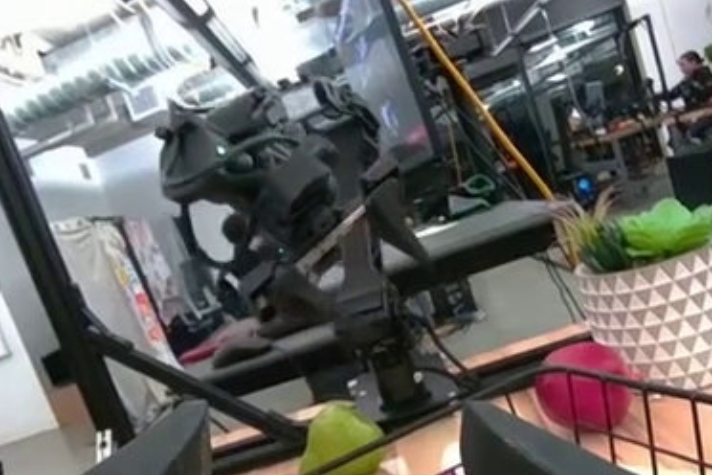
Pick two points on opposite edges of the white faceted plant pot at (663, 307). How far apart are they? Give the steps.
Actual size ≈ 11.9 cm
Opposite edges: (654, 266), (678, 388)
Size in the image = √((678 − 654)² + (388 − 266)²) = 124 px
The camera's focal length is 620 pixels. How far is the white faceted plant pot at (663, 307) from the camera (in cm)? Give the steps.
Distance = focal length × actual size / size in the image = 620 × 11.9 / 124 = 59.5 cm
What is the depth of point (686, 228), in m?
0.55
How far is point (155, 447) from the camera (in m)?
0.08
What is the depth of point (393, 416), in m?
0.74
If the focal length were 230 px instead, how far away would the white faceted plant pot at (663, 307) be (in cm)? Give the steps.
Distance = focal length × actual size / size in the image = 230 × 11.9 / 124 = 22.1 cm
